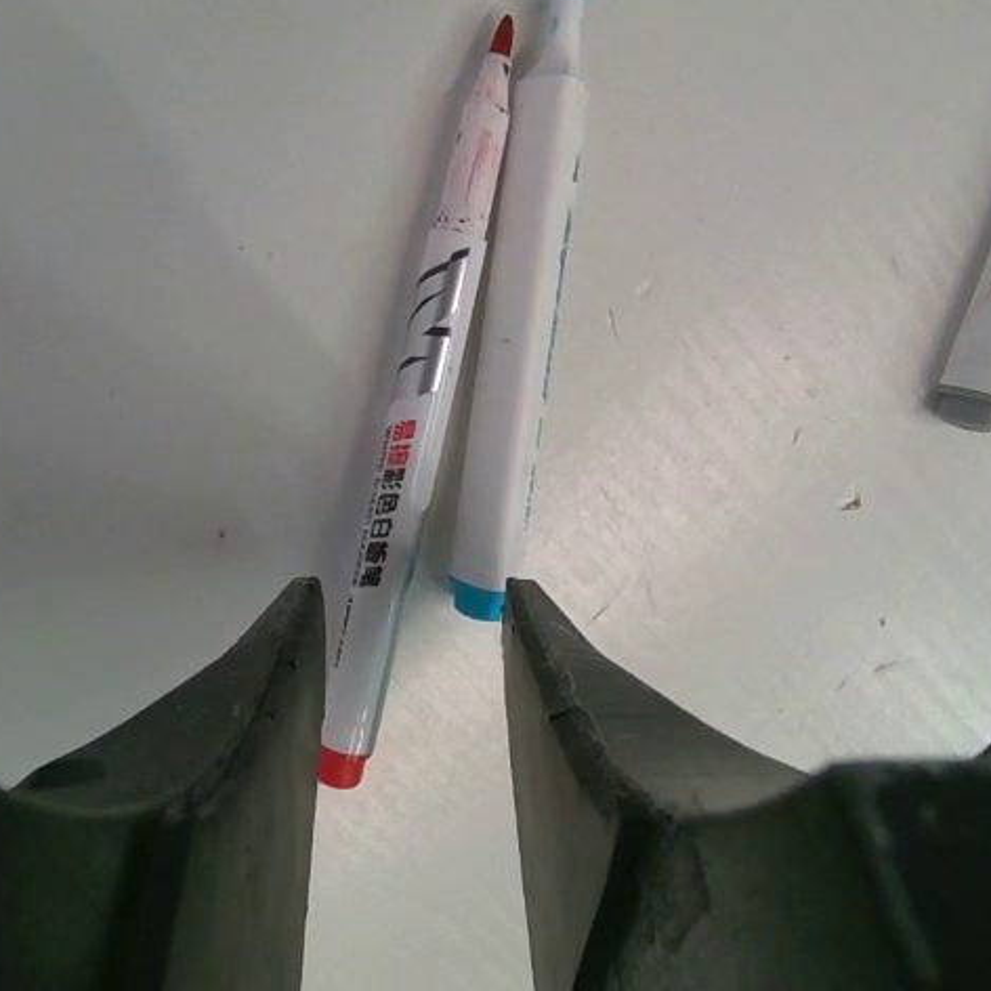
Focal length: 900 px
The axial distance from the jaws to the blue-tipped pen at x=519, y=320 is 3.9 centimetres.
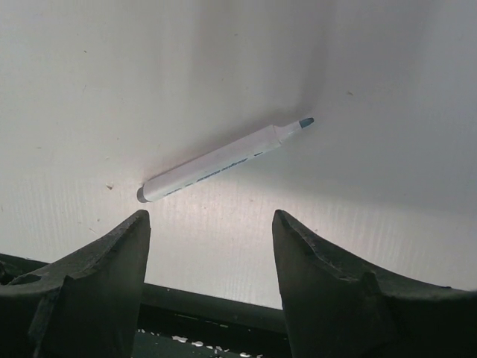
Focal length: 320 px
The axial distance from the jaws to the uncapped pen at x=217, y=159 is 4.3 centimetres.
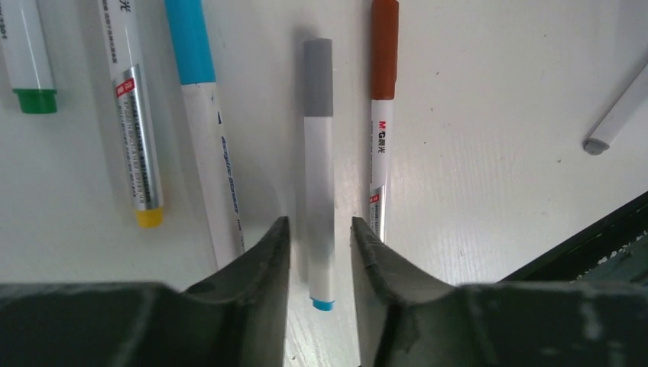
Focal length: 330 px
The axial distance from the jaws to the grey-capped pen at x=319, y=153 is 2.5 centimetres.
